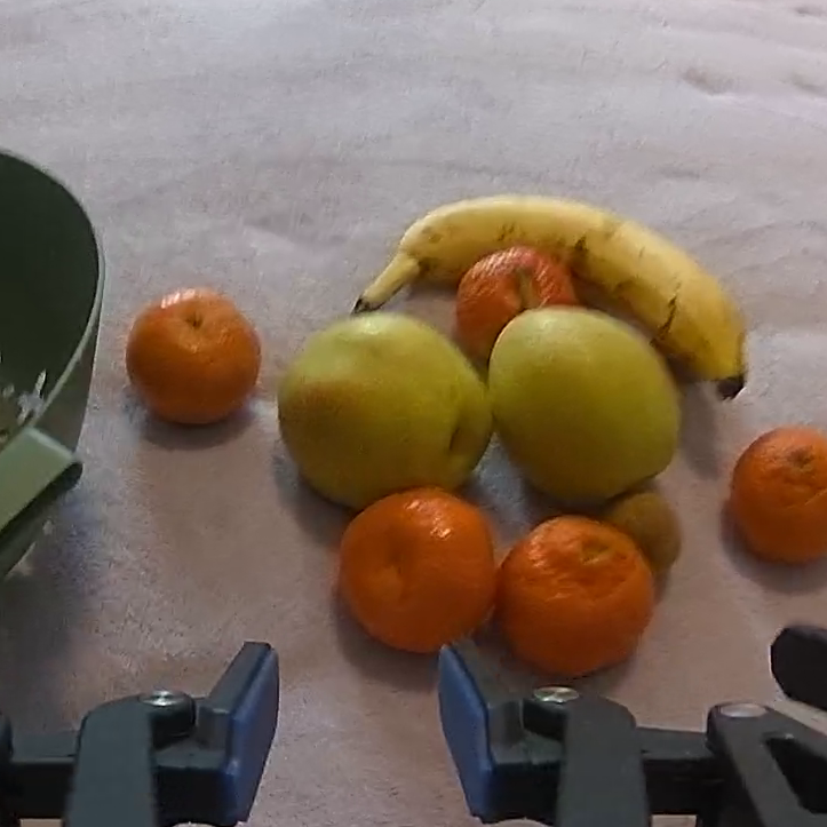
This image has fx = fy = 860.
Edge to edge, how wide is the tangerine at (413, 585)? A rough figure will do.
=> ~4 centimetres.
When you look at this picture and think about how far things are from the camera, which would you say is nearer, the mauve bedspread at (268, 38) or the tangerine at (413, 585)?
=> The tangerine.
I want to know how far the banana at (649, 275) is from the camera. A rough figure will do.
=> ~30 centimetres.
